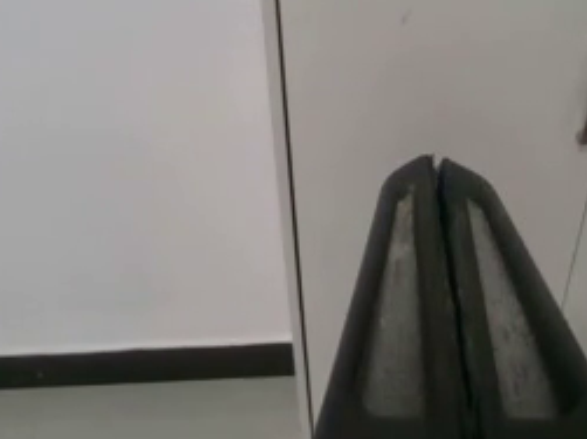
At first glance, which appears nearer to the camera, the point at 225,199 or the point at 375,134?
the point at 375,134

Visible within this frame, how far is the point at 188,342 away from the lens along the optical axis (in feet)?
3.776

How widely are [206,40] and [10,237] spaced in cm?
38.5

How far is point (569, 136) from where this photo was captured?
1.865 ft

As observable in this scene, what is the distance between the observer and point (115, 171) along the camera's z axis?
0.942 metres

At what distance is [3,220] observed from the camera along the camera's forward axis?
0.992 meters

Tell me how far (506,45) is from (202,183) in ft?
1.684

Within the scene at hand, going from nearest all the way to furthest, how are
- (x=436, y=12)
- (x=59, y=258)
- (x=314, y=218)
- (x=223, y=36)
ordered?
1. (x=436, y=12)
2. (x=314, y=218)
3. (x=223, y=36)
4. (x=59, y=258)

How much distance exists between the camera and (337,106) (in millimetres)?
541

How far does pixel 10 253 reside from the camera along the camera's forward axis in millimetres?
1029

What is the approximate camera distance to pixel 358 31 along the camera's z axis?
503 millimetres

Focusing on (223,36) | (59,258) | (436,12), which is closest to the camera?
(436,12)

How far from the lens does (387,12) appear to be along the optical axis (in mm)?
495

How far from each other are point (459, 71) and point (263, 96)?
359 mm

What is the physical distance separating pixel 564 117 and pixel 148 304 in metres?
0.701

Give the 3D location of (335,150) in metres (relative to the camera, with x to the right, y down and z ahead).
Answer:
(0.032, -0.051, 0.566)

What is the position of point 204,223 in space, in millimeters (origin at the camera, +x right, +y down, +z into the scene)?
(-110, 4, 998)

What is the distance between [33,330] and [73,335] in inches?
2.11

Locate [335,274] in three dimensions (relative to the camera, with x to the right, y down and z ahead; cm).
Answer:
(3.7, 4.6, 65.0)

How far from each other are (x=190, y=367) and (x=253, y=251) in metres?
0.252

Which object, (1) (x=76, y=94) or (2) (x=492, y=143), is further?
(1) (x=76, y=94)

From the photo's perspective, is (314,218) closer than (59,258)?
Yes

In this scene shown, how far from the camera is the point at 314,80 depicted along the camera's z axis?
526 millimetres
